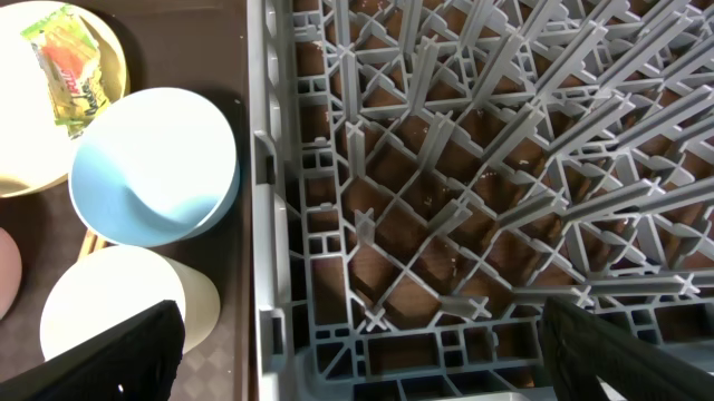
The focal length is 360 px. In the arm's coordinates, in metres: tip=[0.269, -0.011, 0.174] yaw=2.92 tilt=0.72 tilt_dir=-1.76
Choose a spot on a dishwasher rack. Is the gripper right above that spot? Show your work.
Dishwasher rack: pixel (469, 167)
Where the gripper would land: (361, 317)
Gap right in the image ≈ 0.087 m
Gap up in the image ≈ 0.115 m
Image right, in the arm's axes = (cos(yaw), sin(yaw)) = (cos(2.92), sin(2.92)) = (-0.976, 0.220)
Image up, in the arm's axes = (-sin(yaw), cos(yaw)) = (-0.220, -0.976)
Move = gap right × image right + gap up × image up = 0.087 × (-0.976, 0.220) + 0.115 × (-0.220, -0.976) = (-0.110, -0.093) m
New position = tip + move = (0.269, -0.011) + (-0.110, -0.093) = (0.159, -0.104) m
Distance to move = √((-0.110)² + (-0.093)²) = 0.144 m
Lined up (within 0.02 m)? 0.144 ≥ 0.02, so no
